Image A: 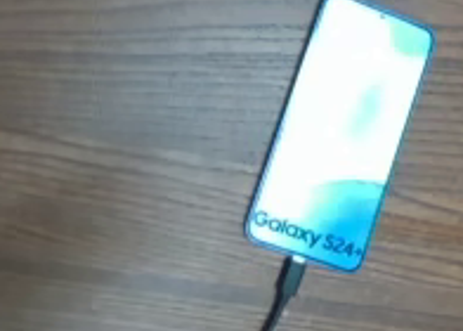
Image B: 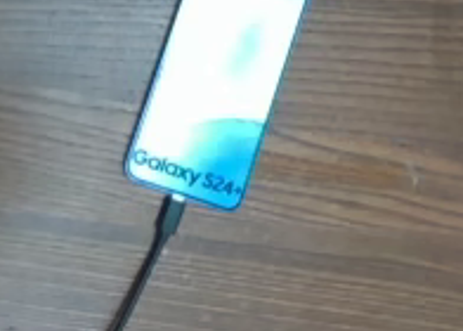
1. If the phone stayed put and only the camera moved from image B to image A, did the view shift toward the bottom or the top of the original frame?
The top.
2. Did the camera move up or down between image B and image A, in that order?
Up.
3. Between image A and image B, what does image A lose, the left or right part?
Right.
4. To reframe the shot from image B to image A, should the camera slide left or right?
Left.
